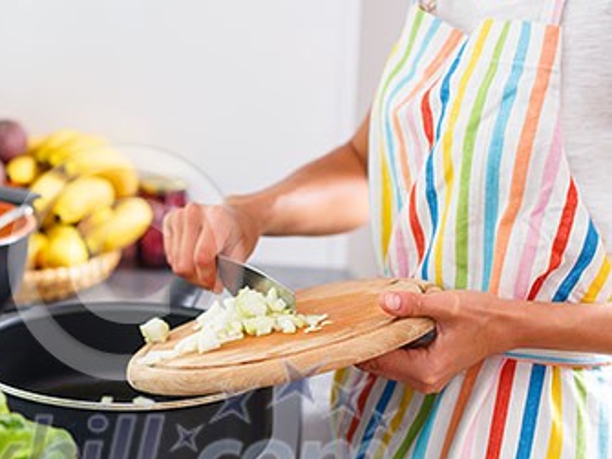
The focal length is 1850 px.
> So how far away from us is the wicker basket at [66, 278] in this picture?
Approx. 7.3 feet.
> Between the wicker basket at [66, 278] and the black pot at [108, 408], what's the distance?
Approx. 2.3 feet.
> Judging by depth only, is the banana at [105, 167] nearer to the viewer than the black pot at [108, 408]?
No.
